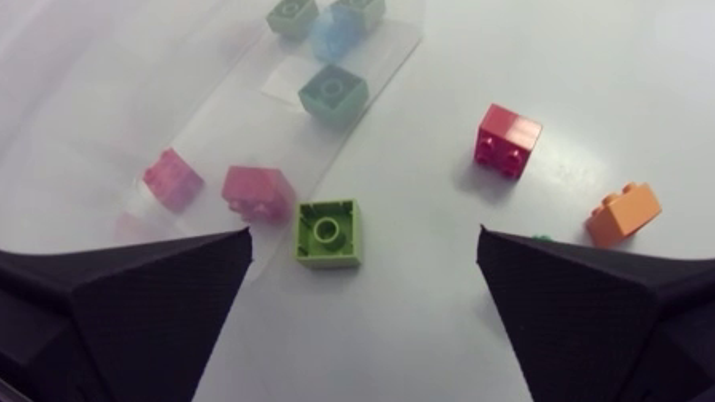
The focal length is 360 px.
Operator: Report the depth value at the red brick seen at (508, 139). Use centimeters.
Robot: 17.4 cm.
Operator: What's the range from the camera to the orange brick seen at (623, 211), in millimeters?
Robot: 146 mm.
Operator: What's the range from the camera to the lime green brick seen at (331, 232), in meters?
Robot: 0.195 m.
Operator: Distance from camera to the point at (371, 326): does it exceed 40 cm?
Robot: No.
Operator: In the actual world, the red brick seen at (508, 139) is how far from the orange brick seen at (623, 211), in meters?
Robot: 0.073 m.
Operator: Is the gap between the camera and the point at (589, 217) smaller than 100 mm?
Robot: No.
